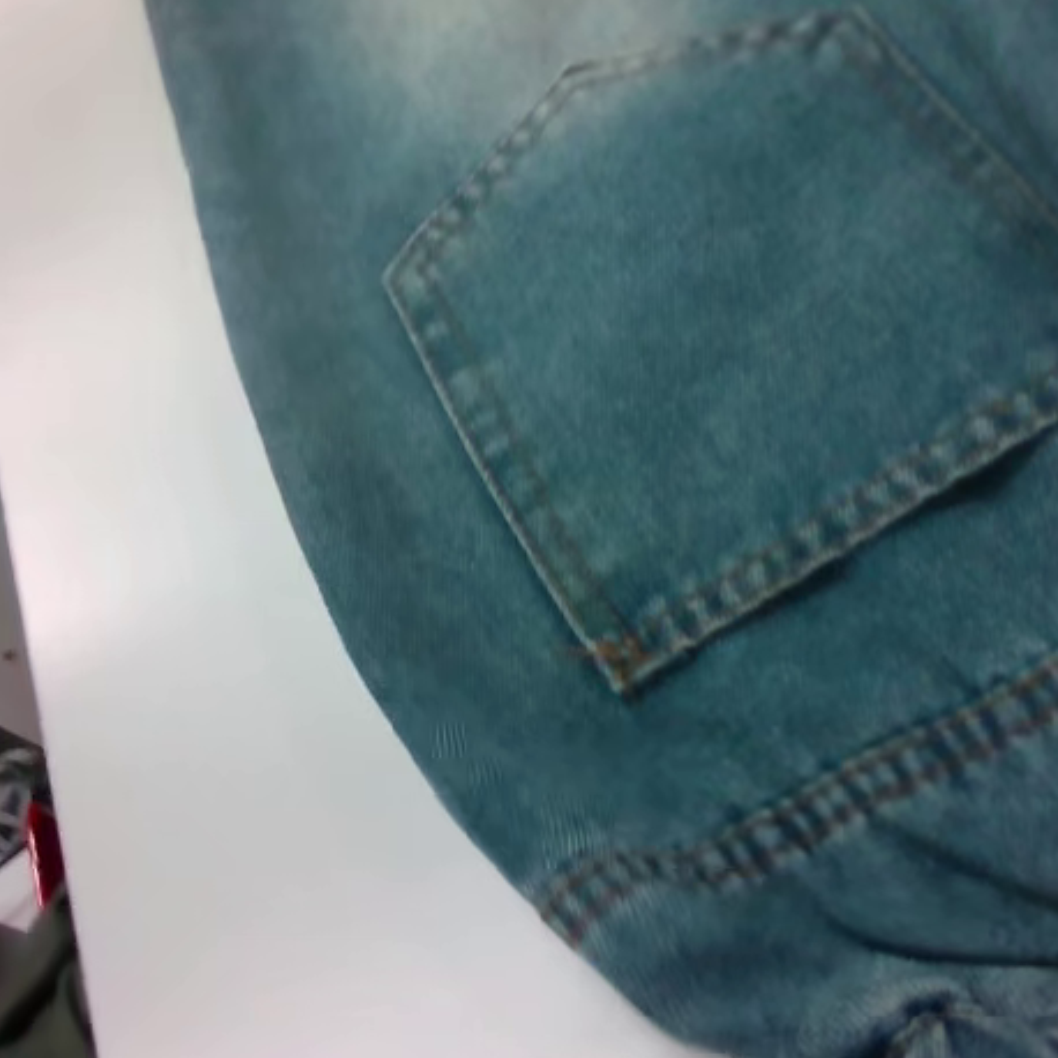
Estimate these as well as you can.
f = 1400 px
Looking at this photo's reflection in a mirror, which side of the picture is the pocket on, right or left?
left
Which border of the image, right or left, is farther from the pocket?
left
